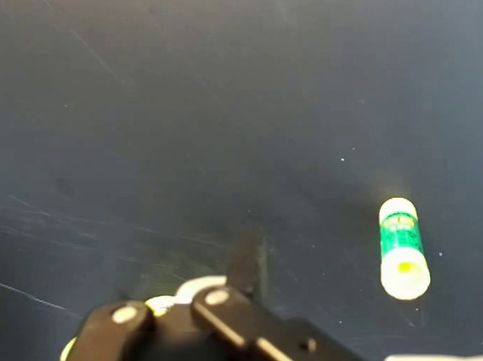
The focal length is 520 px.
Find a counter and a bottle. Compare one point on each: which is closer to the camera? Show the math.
Counter: at (252, 74), depth ≈ 41.7 cm
Bottle: at (401, 243), depth ≈ 34.8 cm
Depths: 34.8 < 41.7
Answer: bottle
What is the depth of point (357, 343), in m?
0.492
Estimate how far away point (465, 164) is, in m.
0.421
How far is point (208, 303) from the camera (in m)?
0.113
